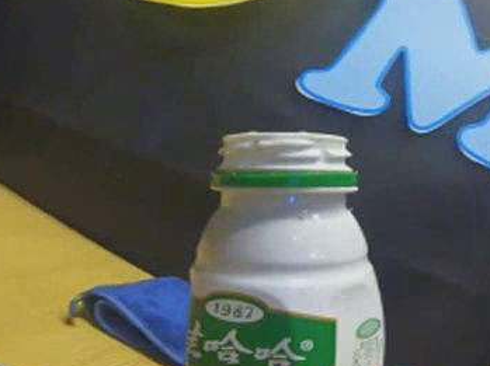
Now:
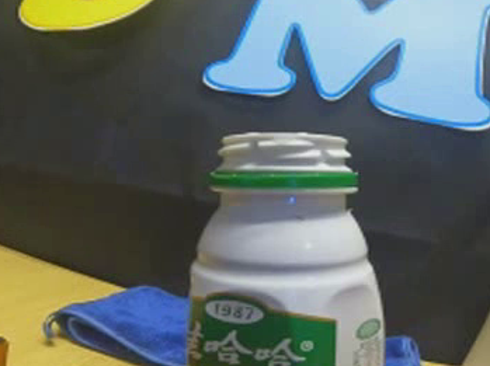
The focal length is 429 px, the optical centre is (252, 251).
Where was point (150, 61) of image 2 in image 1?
[247, 54]
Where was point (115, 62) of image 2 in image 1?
[211, 48]
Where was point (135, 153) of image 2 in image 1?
[208, 141]
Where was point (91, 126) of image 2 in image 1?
[170, 105]
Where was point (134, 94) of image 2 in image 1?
[222, 82]
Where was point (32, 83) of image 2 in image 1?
[120, 48]
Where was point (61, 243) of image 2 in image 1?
[105, 213]
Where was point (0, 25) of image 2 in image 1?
out of view
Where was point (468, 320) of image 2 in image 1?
out of view
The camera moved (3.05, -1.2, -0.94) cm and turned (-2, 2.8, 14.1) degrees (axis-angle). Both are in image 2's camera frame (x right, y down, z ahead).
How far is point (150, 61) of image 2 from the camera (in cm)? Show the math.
Match in image 1: (247, 54)
Lens distortion: too large to triangulate
Depth ≈ 50.2 cm
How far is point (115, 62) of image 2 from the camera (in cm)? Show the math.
Match in image 1: (211, 48)
Lens distortion: too large to triangulate
Depth ≈ 51.2 cm
